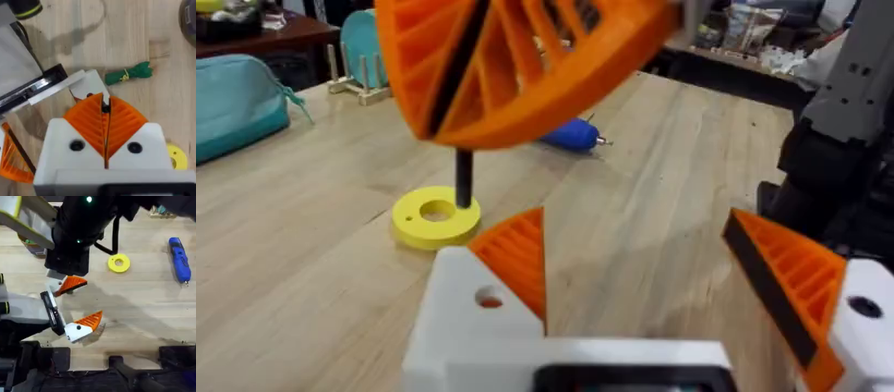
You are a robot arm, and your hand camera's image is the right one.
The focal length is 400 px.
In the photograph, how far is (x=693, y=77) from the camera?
5.619 ft

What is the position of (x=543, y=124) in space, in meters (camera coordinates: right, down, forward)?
(0.000, -0.022, 0.114)

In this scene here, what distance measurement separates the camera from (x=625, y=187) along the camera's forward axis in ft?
1.711

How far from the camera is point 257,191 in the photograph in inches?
16.87

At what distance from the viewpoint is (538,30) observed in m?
0.109

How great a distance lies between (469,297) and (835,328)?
0.125 meters

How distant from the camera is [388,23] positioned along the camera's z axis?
12.7cm

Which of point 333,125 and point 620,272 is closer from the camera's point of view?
point 620,272

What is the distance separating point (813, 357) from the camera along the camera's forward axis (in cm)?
14.1

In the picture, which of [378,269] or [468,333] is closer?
[468,333]

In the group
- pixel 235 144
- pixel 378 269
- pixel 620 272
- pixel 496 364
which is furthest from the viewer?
pixel 235 144

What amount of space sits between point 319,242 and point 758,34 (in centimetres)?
175.0

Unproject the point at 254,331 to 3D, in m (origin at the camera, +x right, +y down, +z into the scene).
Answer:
(-0.217, 0.099, 0.299)

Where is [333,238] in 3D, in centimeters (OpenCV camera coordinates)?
(-20.3, 3.7, 38.6)

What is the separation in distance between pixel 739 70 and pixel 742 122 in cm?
102.1

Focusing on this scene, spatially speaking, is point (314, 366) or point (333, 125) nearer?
point (314, 366)

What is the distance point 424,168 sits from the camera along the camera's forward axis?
504 millimetres

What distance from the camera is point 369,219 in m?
0.415

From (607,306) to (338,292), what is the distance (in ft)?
0.767

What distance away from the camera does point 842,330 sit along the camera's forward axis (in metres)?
0.134

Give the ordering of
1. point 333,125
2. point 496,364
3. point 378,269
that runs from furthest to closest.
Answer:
1. point 333,125
2. point 378,269
3. point 496,364

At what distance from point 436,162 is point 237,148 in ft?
0.780

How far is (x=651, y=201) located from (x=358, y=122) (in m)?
0.430
